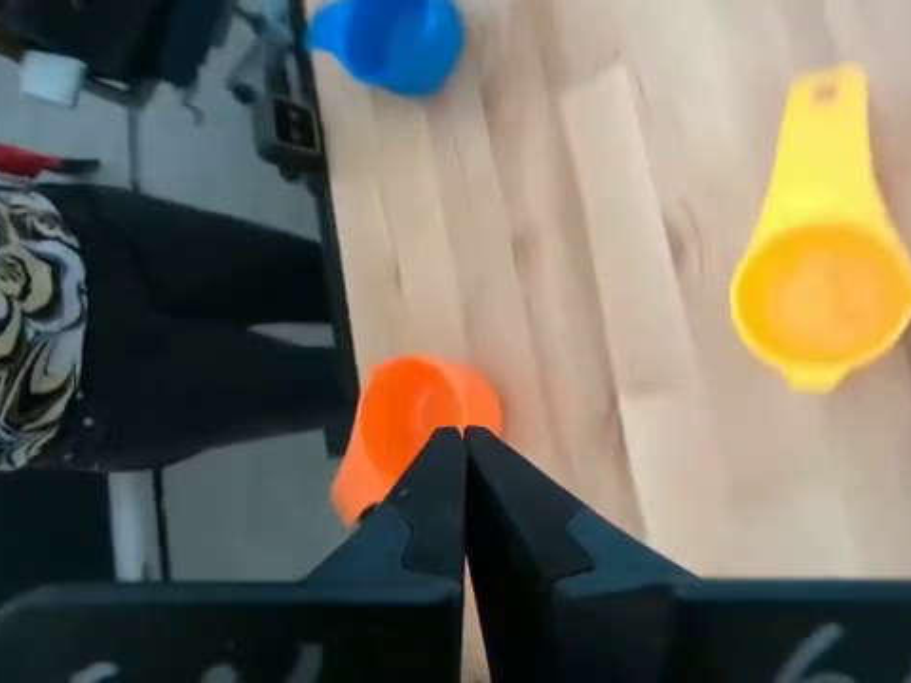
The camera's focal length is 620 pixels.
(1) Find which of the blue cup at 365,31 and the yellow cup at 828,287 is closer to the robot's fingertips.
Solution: The yellow cup.
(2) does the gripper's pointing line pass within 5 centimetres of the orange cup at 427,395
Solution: No.
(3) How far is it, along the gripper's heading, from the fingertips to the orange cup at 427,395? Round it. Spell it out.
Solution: Twenty-seven centimetres.
